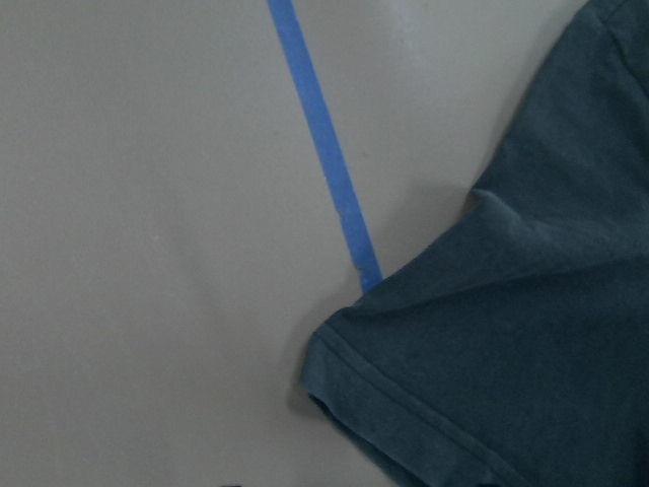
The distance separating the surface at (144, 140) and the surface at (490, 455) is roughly nineteen centimetres.
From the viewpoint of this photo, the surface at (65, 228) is seventeen centimetres away.
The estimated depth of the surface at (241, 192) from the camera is eighteen centimetres.
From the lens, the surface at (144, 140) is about eighteen centimetres away.
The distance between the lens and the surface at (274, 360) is eighteen centimetres.
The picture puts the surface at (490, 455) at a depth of nineteen centimetres.
